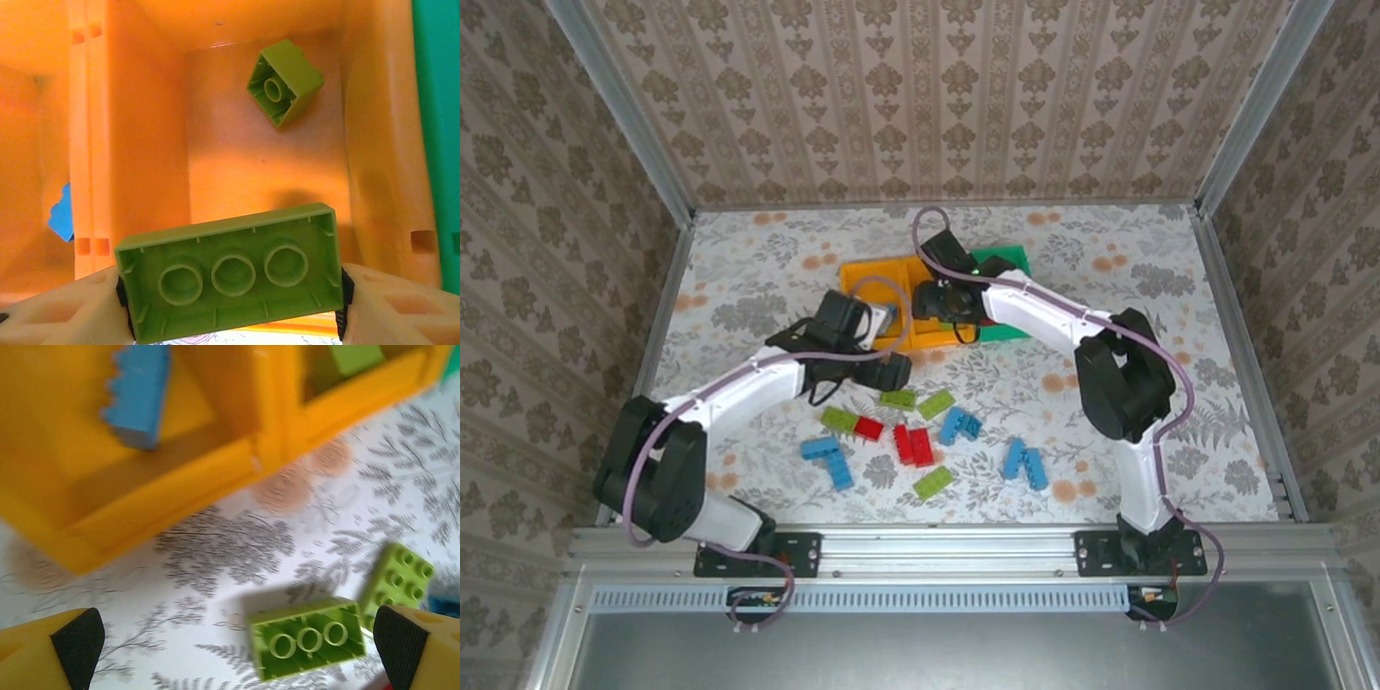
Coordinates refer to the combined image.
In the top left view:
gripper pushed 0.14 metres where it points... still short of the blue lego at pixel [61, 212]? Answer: No
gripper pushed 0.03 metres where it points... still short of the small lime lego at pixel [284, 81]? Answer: Yes
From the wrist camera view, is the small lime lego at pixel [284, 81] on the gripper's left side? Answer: No
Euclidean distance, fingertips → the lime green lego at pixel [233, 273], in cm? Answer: ~1.3 centimetres
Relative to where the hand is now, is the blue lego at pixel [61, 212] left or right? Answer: Left
